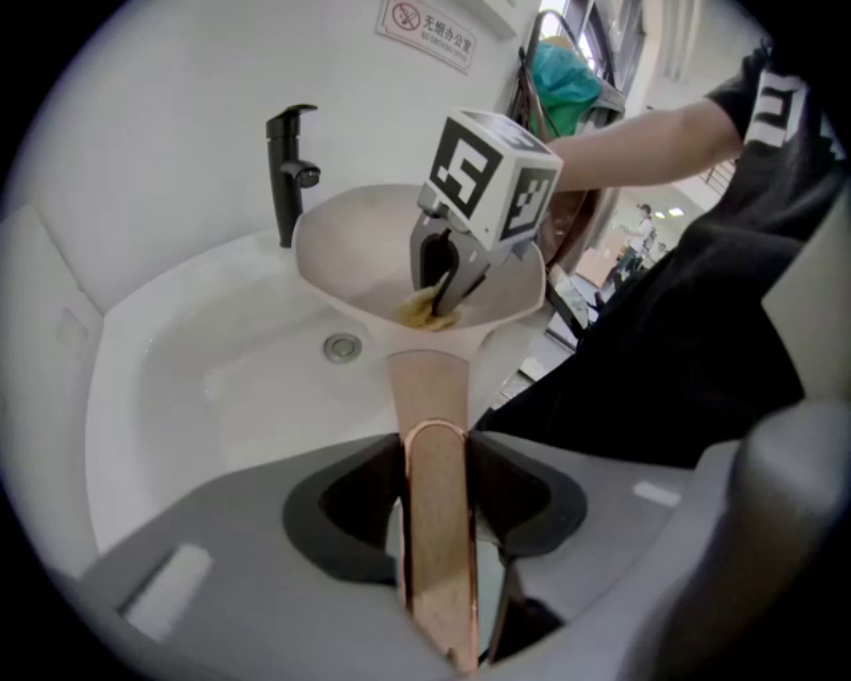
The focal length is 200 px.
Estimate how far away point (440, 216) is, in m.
0.163
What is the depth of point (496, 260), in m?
0.160
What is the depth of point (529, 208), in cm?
11.6
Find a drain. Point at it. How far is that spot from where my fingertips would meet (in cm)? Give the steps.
Where the fingertips would meet: pixel (442, 431), depth ~ 11.0 cm
Drain: pixel (341, 346), depth ~ 27.8 cm
Forward = object depth - fingertip depth = 27.8 - 11.0 = 16.8 cm
Right of the fingertips ~ -13.5 cm
Down from the fingertips ~ -4.3 cm
Distance = sqrt(forward**2 + right**2 + down**2) = sqrt(16.8**2 + (-13.5)**2 + (-4.3)**2) = 22.0 cm
